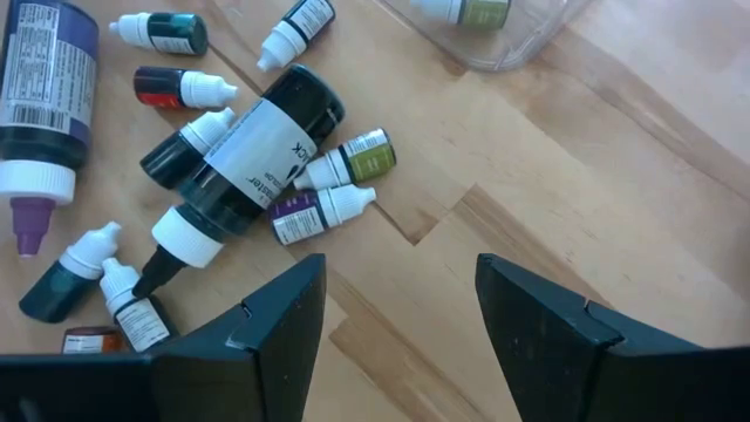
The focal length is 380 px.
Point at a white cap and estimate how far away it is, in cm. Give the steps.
Location: (191, 246)
Opposite edges: (158, 220), (210, 259)
Span in pixels = √((210 - 158)² + (259 - 220)²) = 65 px
Real span ≈ 2.6 cm
Depth = focal length · real span / span in pixels = 380 · 2.6 / 65 = 15.2 cm
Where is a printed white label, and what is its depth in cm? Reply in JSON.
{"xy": [308, 22], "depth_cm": 19.0}
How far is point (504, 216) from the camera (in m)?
0.18
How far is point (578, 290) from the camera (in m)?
0.17
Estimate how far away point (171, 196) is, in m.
0.19
